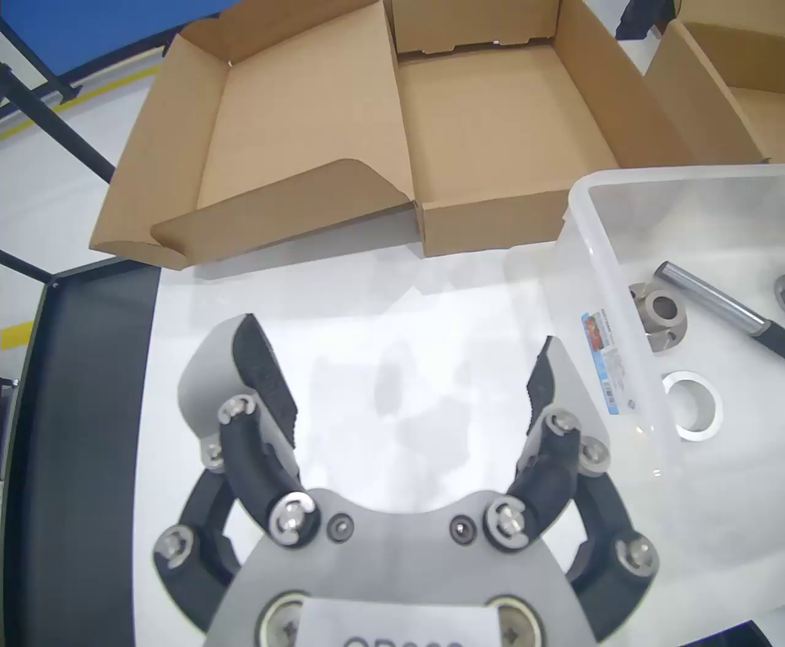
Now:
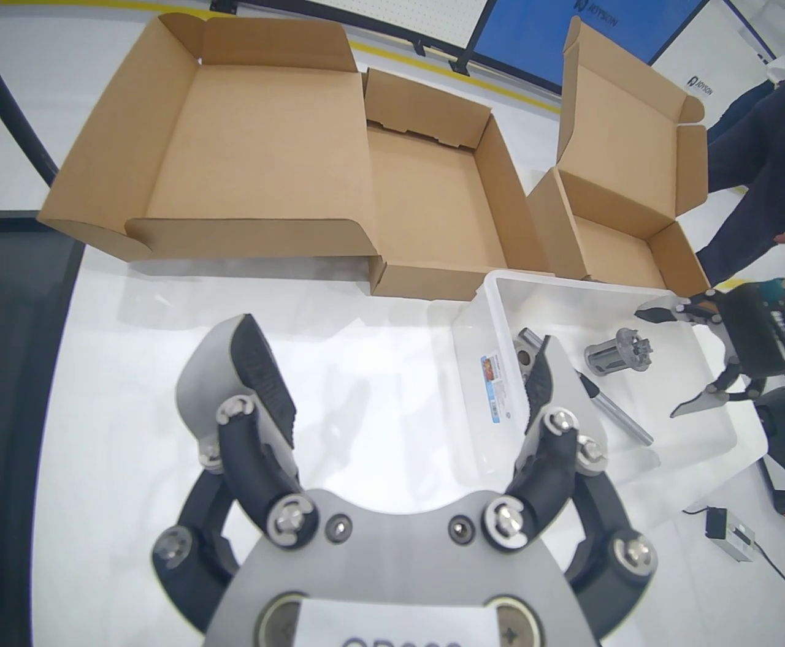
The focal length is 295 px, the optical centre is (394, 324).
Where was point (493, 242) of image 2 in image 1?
[599, 149]
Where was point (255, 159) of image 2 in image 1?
[277, 136]
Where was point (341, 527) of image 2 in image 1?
on the gripper
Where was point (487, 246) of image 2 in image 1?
[586, 154]
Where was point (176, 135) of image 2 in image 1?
[213, 140]
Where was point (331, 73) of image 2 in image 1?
[350, 15]
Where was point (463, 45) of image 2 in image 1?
out of view
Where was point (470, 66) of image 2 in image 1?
out of view
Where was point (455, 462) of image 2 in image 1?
hidden
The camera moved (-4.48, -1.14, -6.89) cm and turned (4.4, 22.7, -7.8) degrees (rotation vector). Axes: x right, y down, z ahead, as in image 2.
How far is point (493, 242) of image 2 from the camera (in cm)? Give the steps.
Same point in image 1: (599, 149)
Lens distortion: too large to triangulate
Depth by eye ≈ 43.1 cm
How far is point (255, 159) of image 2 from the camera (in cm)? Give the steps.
Same point in image 1: (277, 136)
Lens distortion: small
Corrected for the turn = (277, 136) rotated by (-4.4, -22.7, 7.8) degrees = (154, 98)
Parallax in x = 154 − 255 = -101 px
Pixels from centre = 154 − 394 = -240 px
Depth = (focal length × move right − pixels from centre × move ahead) ÷ parallax = (295 × (-4.48) − (-240) × (-6.89)) ÷ (-101) = (-1321.6 − 1653.6) ÷ (-101) = -2975.2 ÷ (-101) = 29.5 cm
